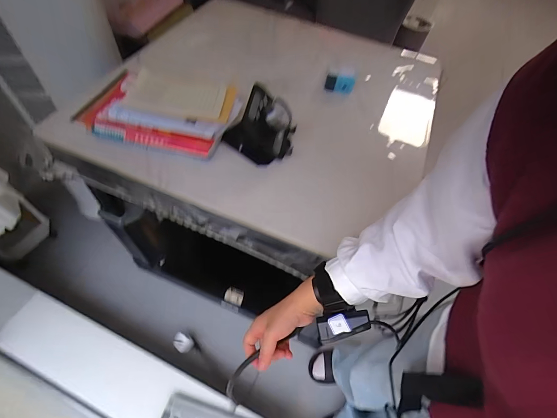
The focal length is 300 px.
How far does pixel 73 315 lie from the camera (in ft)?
3.039

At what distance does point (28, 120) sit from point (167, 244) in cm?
53.7

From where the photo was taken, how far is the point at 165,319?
140.3 cm

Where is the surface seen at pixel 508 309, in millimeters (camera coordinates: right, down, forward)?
(154, 67, 199)

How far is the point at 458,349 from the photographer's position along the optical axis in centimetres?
39.9

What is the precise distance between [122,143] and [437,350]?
671 millimetres

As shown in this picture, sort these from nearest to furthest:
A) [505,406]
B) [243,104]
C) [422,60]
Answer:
[505,406] < [243,104] < [422,60]

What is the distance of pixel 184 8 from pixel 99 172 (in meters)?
1.104

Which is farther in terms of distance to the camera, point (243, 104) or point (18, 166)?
point (18, 166)

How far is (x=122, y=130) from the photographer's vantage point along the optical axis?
58.8 cm

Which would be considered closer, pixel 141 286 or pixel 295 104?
pixel 295 104

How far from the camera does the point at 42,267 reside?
3.805 ft

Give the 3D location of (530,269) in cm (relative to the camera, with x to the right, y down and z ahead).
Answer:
(15.5, 3.7, 18.3)

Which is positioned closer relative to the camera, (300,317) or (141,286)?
(300,317)

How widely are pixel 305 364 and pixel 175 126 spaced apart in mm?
874

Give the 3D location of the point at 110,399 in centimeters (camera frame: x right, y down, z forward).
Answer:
(-47.0, 53.3, 83.3)

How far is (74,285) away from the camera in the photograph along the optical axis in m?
1.220

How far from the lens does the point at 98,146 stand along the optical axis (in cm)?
59.7

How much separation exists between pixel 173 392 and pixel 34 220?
0.815 meters

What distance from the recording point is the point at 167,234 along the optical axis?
1.024 meters

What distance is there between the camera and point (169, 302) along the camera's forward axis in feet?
4.703

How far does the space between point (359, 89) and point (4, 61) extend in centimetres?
90.5

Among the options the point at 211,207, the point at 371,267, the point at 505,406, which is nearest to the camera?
the point at 505,406
